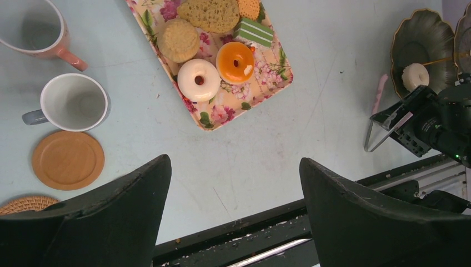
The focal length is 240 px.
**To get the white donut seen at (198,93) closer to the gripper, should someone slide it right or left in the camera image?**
right

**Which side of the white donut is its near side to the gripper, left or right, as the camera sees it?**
right

